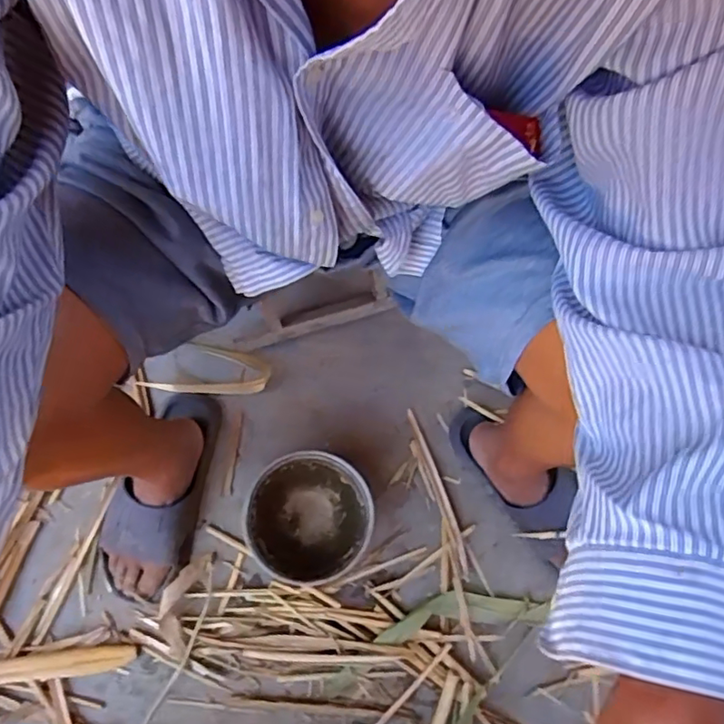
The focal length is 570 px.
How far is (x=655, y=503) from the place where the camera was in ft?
0.933

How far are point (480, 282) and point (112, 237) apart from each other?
0.934 feet

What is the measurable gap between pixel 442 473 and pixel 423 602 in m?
0.176

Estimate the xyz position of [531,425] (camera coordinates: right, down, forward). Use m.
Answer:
(0.166, 0.063, 0.562)

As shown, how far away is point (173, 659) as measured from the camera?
715 millimetres

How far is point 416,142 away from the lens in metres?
0.331

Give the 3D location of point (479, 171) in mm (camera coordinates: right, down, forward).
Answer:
(69, -111, 333)

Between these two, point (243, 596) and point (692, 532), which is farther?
point (243, 596)

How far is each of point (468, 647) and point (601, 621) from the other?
20.76 inches

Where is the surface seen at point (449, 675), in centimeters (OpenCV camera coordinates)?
(11.1, 39.9, 72.7)

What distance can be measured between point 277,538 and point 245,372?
9.40 inches

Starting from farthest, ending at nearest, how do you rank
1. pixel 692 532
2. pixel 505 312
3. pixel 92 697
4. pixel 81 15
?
pixel 92 697 > pixel 505 312 > pixel 692 532 > pixel 81 15

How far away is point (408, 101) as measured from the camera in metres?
0.305

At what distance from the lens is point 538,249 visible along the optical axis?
1.445ft

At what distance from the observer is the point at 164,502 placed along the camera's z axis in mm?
724

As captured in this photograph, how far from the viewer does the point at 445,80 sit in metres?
0.284

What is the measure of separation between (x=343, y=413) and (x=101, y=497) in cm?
35.3

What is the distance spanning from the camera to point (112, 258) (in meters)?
0.417

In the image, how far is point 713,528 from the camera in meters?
0.274

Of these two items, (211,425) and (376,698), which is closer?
(376,698)

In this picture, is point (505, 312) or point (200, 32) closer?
point (200, 32)

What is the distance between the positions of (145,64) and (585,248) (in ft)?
0.881

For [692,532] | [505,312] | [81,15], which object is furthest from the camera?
[505,312]
